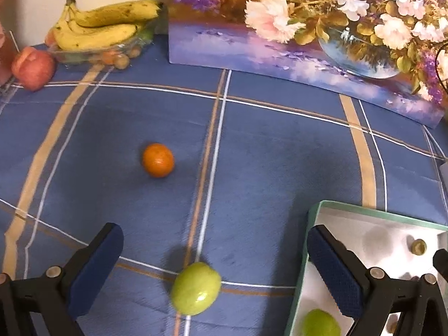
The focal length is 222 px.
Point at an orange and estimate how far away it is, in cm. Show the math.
Pixel: (157, 159)
Edge pixels: (157, 143), (157, 178)
Size in pixels = 178 - 143 = 35 px
True size: about 3.6 cm
Depth = focal length * true size / size in pixels = 222 * 3.6 / 35 = 22.8 cm
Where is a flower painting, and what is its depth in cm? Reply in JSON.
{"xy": [318, 3], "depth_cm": 22.4}
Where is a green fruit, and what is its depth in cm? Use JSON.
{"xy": [320, 332], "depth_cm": 13.4}
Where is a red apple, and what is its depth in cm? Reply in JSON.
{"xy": [33, 68], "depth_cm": 26.9}
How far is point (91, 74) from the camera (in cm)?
32.0
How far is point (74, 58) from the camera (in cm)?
30.3
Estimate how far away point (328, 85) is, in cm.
31.6
